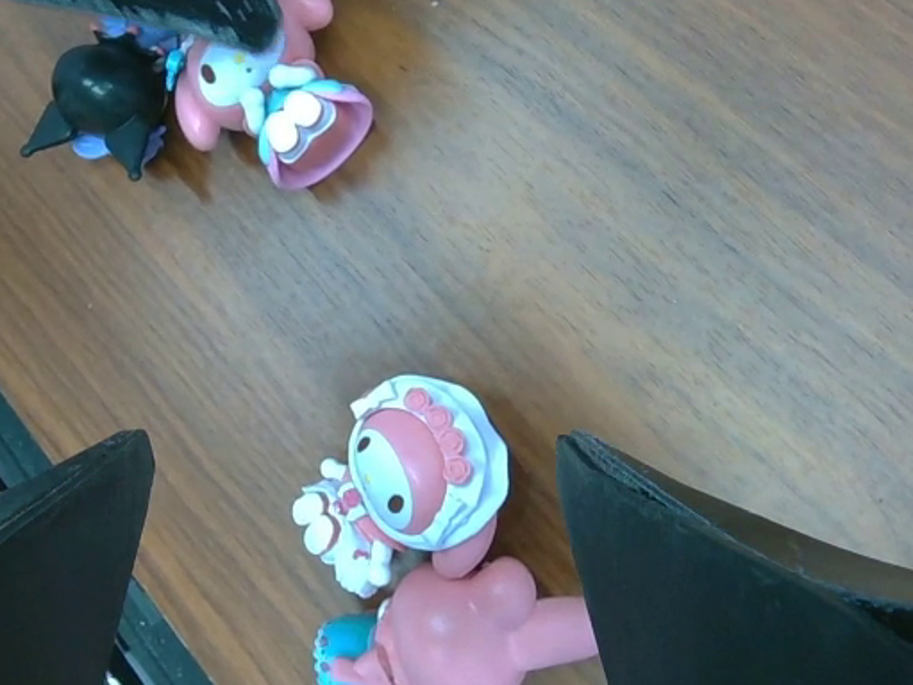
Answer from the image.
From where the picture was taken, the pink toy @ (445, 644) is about 184 mm away.
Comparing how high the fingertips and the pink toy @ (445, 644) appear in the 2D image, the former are higher.
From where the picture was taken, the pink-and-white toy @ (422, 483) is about 182 mm away.
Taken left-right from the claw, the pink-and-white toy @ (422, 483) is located 19 mm right.
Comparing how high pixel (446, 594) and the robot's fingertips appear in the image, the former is lower.
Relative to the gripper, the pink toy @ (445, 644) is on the right.
